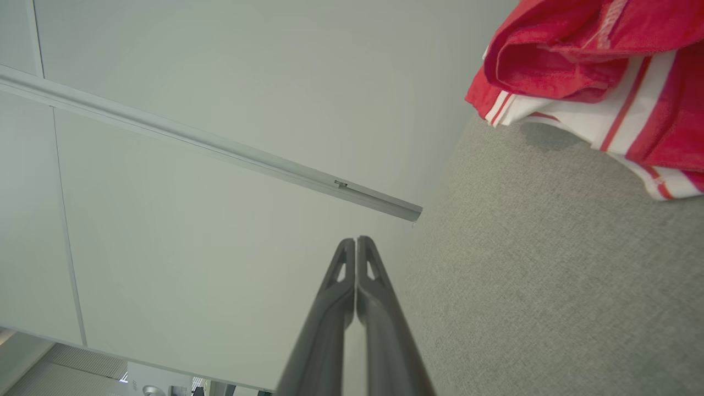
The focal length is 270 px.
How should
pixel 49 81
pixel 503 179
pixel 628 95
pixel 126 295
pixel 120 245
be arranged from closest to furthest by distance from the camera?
1. pixel 628 95
2. pixel 503 179
3. pixel 49 81
4. pixel 120 245
5. pixel 126 295

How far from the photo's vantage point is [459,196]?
0.335 metres

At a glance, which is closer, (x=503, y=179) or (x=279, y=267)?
(x=503, y=179)

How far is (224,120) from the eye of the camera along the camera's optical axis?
662 mm

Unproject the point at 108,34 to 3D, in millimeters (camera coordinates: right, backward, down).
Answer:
(-540, -577, -411)

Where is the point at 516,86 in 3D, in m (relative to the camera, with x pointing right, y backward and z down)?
(0.109, -0.175, -0.087)

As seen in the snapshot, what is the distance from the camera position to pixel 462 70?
0.601 metres

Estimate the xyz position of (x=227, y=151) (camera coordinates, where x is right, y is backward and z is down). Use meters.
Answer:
(-0.318, -0.701, -0.176)

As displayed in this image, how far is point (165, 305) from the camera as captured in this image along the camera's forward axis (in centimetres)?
95.7

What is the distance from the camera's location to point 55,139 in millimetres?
694

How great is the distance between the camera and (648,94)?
12.5cm

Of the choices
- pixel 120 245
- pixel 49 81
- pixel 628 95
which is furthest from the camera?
pixel 120 245

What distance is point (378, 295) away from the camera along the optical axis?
7.6 cm

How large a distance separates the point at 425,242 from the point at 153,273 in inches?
36.72

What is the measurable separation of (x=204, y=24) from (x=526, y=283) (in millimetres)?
743

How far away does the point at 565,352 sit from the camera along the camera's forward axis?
0.156 metres

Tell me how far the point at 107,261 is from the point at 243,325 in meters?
0.494

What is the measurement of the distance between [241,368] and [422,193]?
3.299 feet

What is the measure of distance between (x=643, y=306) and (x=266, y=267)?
2.835 feet

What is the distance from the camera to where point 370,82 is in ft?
2.023

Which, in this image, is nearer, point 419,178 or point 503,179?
point 503,179

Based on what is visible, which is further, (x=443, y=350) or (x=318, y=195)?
(x=318, y=195)

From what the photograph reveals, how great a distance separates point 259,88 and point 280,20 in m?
0.146
